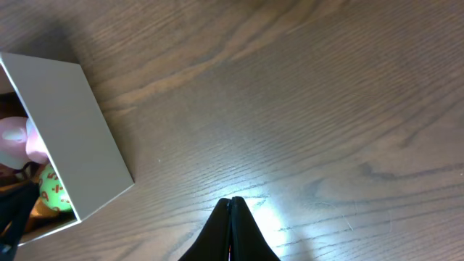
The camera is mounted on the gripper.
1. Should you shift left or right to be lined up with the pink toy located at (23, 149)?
Left, no doubt.
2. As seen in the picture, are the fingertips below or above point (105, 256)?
In the picture, the fingertips are above point (105, 256).
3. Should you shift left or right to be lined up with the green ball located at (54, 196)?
Left, no doubt.
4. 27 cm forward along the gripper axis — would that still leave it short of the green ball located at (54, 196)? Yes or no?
no
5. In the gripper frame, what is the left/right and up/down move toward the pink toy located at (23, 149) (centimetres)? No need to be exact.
The alignment correction needed for the pink toy located at (23, 149) in the gripper's frame is 25 cm to the left and 7 cm down.
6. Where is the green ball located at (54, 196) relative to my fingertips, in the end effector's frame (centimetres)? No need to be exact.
Move 20 cm to the left, 11 cm down and 14 cm forward.
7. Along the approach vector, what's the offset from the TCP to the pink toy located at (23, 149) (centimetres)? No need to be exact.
17 cm or so.
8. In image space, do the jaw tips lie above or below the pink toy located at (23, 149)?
The jaw tips appear below the pink toy located at (23, 149) in the camera image.
